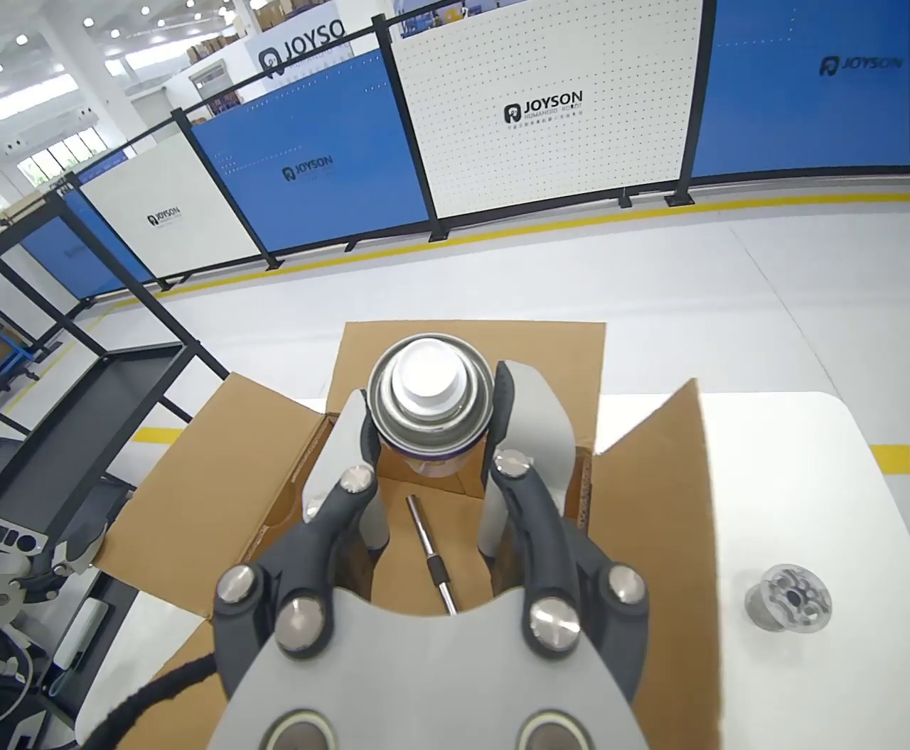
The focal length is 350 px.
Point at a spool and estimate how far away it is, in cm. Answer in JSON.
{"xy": [789, 597], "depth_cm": 27.8}
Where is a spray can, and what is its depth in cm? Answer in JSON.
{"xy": [431, 397], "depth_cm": 10.1}
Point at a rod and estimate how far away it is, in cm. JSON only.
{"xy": [429, 551], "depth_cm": 42.2}
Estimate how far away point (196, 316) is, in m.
2.62
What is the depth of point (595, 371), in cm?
31.8
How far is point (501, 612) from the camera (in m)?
0.06
